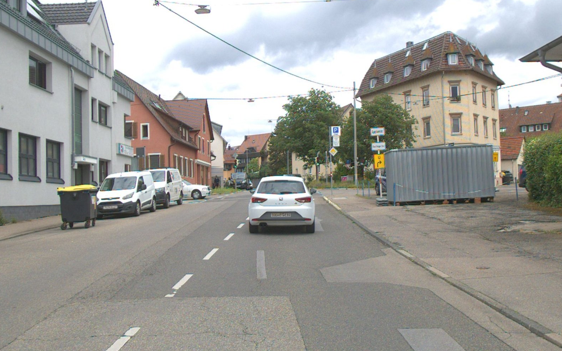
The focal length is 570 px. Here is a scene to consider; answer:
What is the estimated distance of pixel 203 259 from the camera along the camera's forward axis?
1067 centimetres

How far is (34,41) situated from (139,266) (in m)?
16.4

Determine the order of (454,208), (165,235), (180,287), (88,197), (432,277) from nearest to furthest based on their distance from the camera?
(180,287), (432,277), (165,235), (88,197), (454,208)

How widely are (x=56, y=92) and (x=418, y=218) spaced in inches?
673

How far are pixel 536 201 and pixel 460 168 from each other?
308 centimetres

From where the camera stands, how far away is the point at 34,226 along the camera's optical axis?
2016cm

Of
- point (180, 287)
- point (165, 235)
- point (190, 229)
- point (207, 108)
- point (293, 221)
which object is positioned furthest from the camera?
point (207, 108)

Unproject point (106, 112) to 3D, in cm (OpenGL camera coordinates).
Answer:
(-1011, 350, -3308)

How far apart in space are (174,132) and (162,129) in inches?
112

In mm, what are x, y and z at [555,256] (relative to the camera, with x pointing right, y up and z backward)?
(4837, -1366, -10119)

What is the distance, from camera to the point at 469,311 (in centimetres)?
654

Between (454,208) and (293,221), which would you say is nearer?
(293,221)

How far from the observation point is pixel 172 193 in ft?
97.8

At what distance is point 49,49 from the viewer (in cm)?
2430

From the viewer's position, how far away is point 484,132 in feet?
207

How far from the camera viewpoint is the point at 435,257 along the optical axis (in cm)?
1041

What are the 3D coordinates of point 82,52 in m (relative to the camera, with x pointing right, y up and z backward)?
(-10.25, 6.08, -29.51)

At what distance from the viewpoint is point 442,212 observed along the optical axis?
19.9m

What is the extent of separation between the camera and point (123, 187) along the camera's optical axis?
25335mm

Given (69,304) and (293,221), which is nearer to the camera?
(69,304)

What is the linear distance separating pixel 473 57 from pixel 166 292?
60135 mm

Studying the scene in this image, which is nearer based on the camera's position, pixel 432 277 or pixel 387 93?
pixel 432 277

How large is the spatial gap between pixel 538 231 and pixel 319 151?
48.2 m
